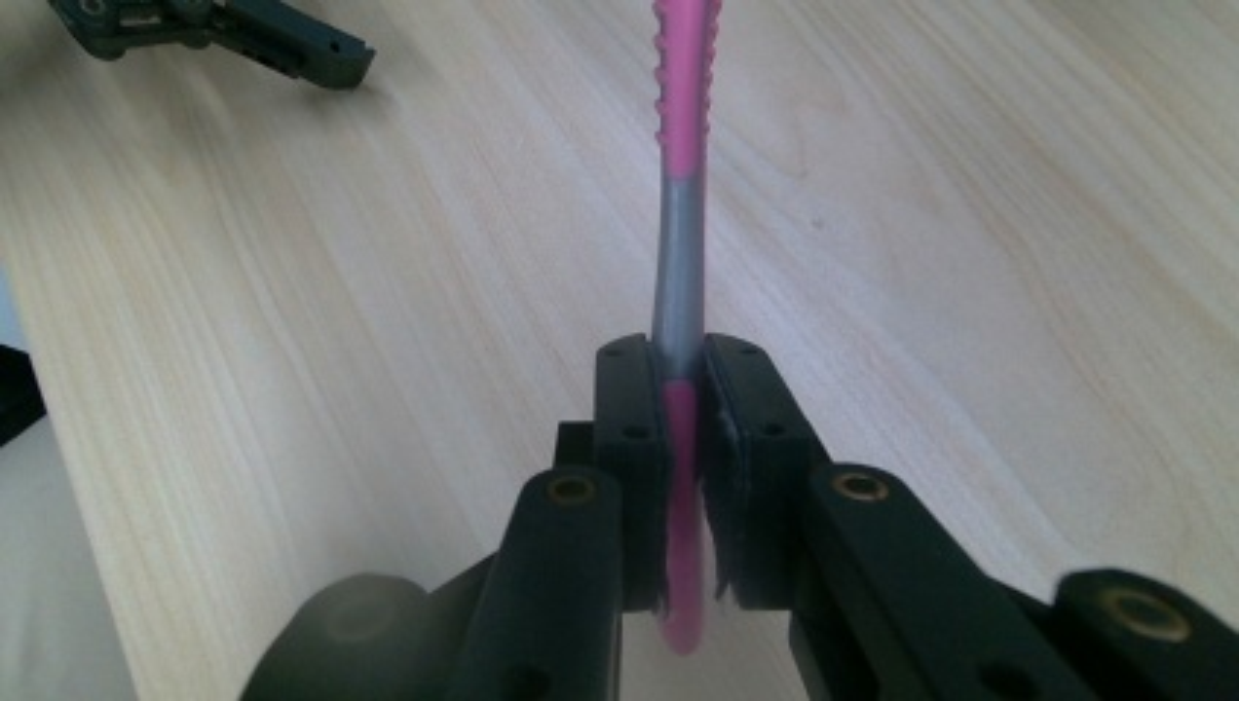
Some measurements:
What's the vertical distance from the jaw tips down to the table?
Approx. 59 millimetres
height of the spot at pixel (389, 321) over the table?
Approx. 0 millimetres
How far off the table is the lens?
Approx. 170 millimetres
